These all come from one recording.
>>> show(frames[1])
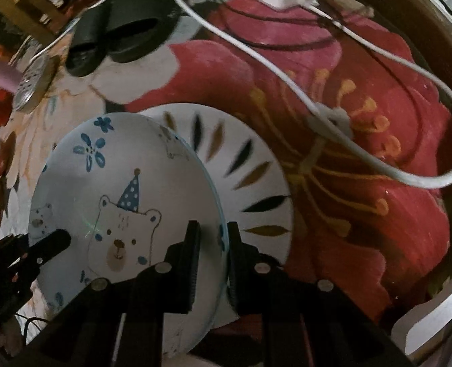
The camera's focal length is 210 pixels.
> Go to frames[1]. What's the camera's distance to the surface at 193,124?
17.1 centimetres
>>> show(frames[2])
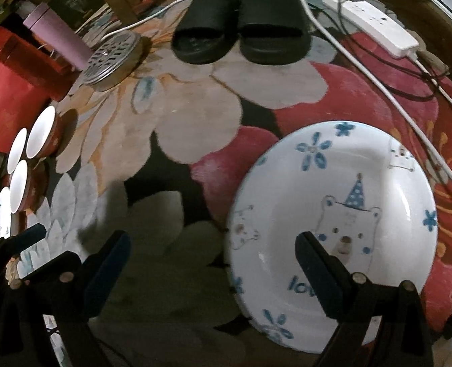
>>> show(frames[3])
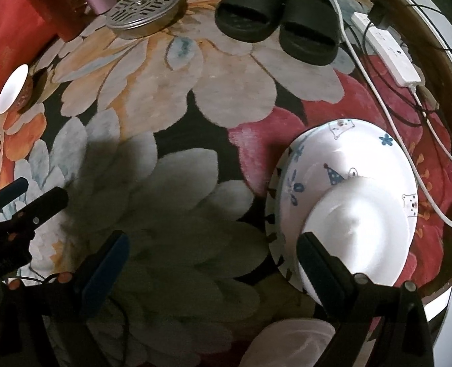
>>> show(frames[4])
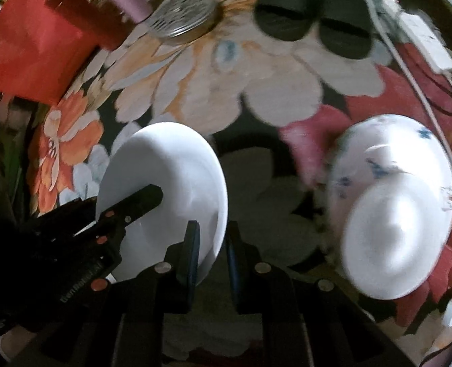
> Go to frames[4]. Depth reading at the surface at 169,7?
28.1 centimetres
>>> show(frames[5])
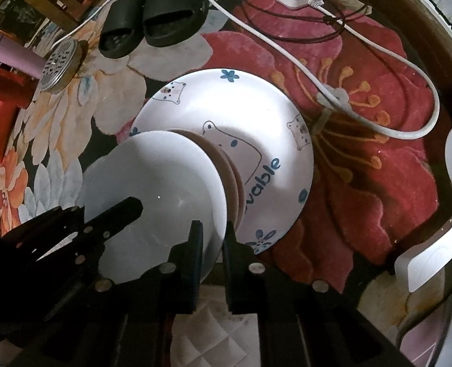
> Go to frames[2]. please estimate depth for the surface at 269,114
21.1 centimetres
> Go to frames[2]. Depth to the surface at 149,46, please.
30.3 centimetres
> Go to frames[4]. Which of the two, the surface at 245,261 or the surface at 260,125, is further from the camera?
The surface at 260,125
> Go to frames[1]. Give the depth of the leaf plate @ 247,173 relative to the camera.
16.3 centimetres
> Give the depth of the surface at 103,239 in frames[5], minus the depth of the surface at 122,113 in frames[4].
-20.0 centimetres
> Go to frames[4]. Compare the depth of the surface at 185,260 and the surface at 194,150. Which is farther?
The surface at 194,150
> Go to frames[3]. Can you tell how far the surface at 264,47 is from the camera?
25.6 centimetres
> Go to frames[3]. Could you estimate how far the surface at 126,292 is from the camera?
21.2 centimetres
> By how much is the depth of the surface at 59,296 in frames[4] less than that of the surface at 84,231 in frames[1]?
8.1 centimetres
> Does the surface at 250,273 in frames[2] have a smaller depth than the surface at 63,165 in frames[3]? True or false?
True
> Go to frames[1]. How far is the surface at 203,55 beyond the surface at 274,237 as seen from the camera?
5.9 centimetres
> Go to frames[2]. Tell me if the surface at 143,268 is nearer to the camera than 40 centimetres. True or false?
True
